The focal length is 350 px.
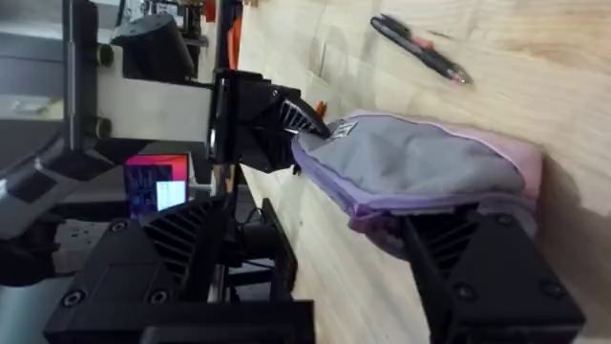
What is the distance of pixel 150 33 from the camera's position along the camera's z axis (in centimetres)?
34.6

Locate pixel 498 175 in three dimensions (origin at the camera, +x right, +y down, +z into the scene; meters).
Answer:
(0.101, 0.004, 0.187)

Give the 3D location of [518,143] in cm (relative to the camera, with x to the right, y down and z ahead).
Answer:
(12.2, -1.4, 20.3)

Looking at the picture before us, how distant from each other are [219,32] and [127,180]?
1.028 metres

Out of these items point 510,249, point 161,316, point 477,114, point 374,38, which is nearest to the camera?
point 161,316

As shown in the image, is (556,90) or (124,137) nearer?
(556,90)

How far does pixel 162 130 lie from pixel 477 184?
0.955ft

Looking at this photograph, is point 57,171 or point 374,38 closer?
point 374,38

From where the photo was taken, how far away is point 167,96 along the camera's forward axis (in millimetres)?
345

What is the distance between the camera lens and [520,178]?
187mm

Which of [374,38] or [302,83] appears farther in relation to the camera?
[302,83]

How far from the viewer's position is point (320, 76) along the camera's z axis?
488mm

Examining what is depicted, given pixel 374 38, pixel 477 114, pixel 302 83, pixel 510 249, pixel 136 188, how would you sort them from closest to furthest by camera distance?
1. pixel 510 249
2. pixel 477 114
3. pixel 374 38
4. pixel 302 83
5. pixel 136 188

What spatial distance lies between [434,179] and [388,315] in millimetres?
212

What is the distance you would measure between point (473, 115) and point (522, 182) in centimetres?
7.6

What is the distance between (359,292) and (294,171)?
0.761 feet

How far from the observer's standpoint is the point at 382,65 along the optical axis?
13.77 inches

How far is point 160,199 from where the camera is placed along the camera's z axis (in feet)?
7.054

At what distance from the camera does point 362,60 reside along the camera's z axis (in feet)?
1.262

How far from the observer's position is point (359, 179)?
211 mm

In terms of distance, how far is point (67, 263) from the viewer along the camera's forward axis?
1.615 ft

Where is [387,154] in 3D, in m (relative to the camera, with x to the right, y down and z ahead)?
(0.048, -0.008, 0.217)

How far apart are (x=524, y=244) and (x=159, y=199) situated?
7.422 feet
